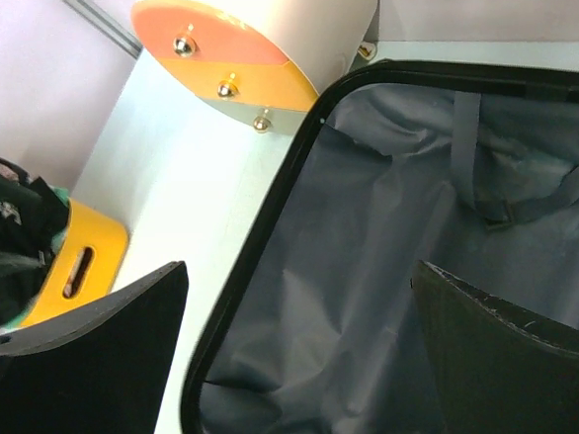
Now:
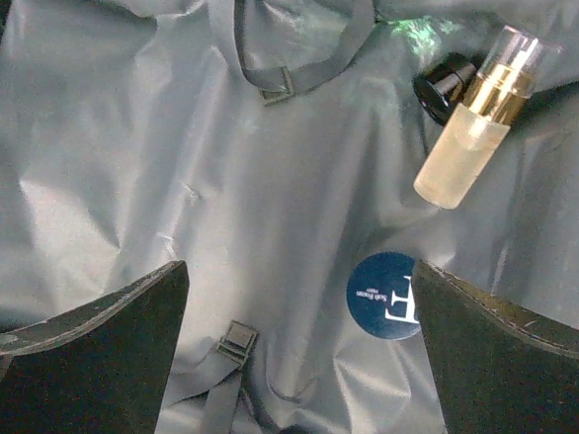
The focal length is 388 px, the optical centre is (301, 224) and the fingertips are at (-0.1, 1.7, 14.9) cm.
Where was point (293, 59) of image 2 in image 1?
[513, 195]
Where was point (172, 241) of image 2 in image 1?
[397, 336]
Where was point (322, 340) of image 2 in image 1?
out of view
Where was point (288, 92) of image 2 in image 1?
[509, 221]
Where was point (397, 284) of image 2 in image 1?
out of view
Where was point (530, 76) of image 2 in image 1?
out of view
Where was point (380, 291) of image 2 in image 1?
out of view
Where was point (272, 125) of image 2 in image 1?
[492, 247]
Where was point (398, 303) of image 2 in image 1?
out of view
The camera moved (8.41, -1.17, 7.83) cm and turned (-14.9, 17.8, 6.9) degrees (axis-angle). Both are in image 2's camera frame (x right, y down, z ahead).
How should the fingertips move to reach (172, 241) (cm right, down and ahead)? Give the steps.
In image 1: (397, 336)
Lens distortion: small
Without the rotation = (397, 336) rotated by (14.9, -17.8, -6.9) degrees = (279, 226)
Shift in x = 279 - 172 = 107 px
Pixels from centre = 279 - 301 = -22 px
Depth = (focal length * move right - pixels from centre * move ahead) / shift = (388 * 8.41 - (-22) * 7.83) / 107 = (3263.08 - (-172.26)) / 107 = 3435.34 / 107 = 32.1 cm
Right of the camera = (x - centre x) * depth / focal length = (172 - 301) * 32.1 / 388 = -10.7 cm
Down from the camera = (y - centre y) * depth / focal length = (241 - 224) * 32.1 / 388 = 1.4 cm
From the fingertips = (right, down, depth) - fingertips = (-10.7, 1.4, 32.1) - (-0.1, 1.7, 14.9) = (-10.6, -0.3, 17.2) cm
Between the fingers? no
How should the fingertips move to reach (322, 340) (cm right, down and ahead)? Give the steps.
In image 1: out of view, so can't triangulate
Depth by eye ~ 29.9 cm
Right of the camera = (x - centre x) * depth / focal length = (322 - 301) * 29.9 / 388 = 1.6 cm
Down from the camera = (y - centre y) * depth / focal length = (340 - 224) * 29.9 / 388 = 8.9 cm
From the fingertips = (right, down, depth) - fingertips = (1.6, 8.9, 29.9) - (-0.1, 1.7, 14.9) = (1.7, 7.2, 15.0) cm
Between the fingers? no
